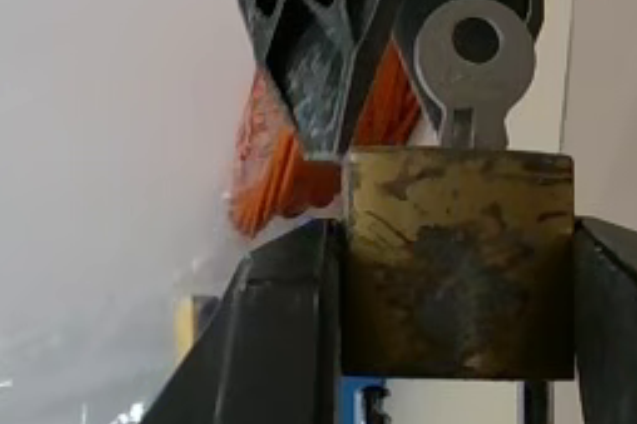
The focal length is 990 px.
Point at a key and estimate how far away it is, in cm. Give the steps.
Pixel: (470, 76)
Opposite edges: (411, 56), (528, 85)
Span in the image = √((528 - 411)² + (85 - 56)²) = 121 px
True span ≈ 1.3 cm
Depth = focal length × true span / span in the image = 990 × 1.3 / 121 = 10.6 cm
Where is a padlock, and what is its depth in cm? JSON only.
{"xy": [455, 262], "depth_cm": 9.8}
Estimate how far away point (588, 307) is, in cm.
9.3
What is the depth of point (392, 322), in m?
0.098
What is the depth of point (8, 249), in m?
0.659
